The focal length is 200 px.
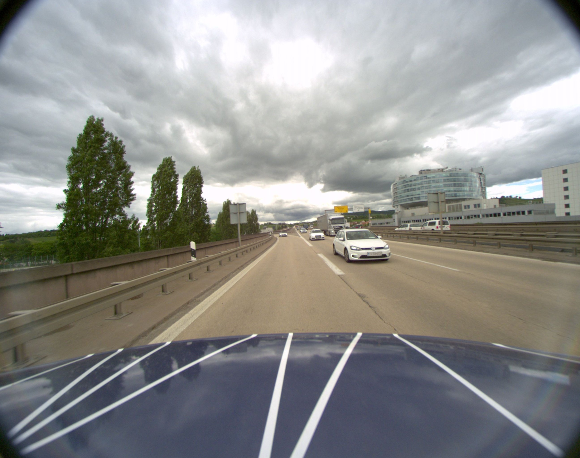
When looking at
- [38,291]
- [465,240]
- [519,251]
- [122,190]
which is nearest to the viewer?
[38,291]

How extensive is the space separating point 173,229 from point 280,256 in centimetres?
1927

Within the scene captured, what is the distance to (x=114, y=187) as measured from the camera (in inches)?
657

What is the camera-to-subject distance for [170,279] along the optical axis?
4.76 m

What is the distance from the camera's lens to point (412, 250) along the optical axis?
1205 centimetres

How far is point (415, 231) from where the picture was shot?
61.4 ft

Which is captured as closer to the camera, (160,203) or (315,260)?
(315,260)

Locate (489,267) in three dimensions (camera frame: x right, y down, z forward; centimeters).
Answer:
(687, 125, 704)

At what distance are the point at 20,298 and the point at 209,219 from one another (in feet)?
119

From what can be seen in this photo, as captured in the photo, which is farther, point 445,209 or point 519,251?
point 445,209

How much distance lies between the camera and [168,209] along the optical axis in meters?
26.5

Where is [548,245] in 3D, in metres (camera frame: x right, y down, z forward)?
(9.76, 0.54, 7.73)

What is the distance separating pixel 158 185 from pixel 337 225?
1053 inches

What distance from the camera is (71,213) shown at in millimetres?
14896

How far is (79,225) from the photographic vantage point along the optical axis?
600 inches

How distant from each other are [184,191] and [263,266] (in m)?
31.8

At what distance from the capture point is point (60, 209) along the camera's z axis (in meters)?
15.2

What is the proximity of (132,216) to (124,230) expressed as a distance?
4.55 ft

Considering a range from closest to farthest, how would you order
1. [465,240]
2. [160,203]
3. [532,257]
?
[532,257]
[465,240]
[160,203]

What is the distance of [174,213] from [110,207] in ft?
31.3

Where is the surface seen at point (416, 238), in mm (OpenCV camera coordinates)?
(10850, 675, 17694)

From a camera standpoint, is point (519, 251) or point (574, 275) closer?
point (574, 275)

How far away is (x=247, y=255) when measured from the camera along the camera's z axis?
13.4 metres
